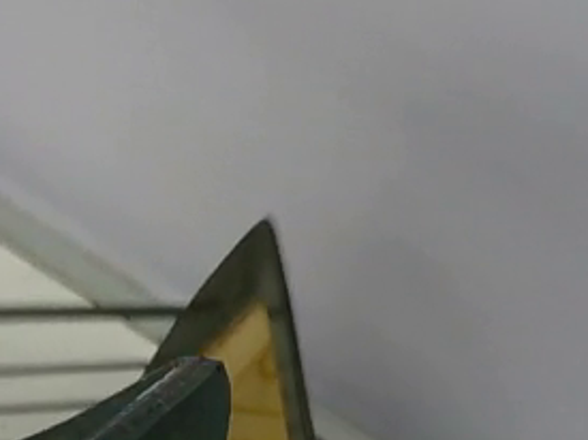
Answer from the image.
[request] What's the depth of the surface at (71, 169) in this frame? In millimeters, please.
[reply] 530 mm
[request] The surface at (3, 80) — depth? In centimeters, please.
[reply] 51.3 cm
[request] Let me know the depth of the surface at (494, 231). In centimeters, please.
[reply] 39.0 cm
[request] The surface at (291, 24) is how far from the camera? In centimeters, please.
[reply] 38.3 cm
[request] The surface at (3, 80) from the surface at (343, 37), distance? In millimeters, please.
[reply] 231 mm
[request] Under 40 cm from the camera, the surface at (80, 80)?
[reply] no
